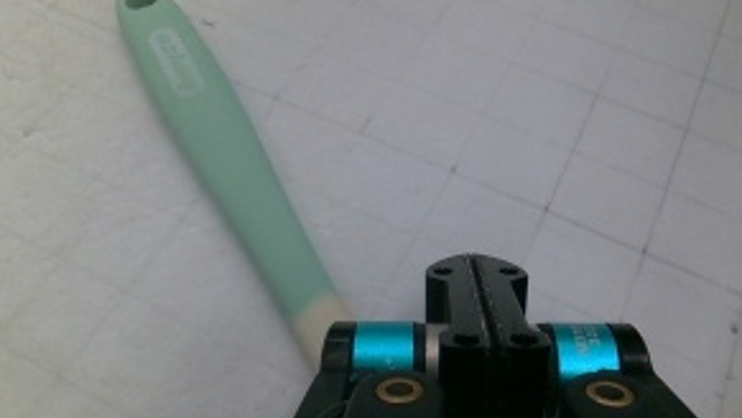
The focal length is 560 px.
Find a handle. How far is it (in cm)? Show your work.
Position in the image: (233, 164)
Opposite edges: (203, 188), (267, 151)
Size in the image = sqrt((267 - 203)**2 + (188 - 151)**2) = 74 px
Physical size ~ 1.7 cm
Depth = focal length * physical size / size in the image = 560 * 1.7 / 74 = 12.9 cm
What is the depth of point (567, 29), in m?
0.154
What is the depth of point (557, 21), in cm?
15.5
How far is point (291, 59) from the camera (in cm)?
14.4
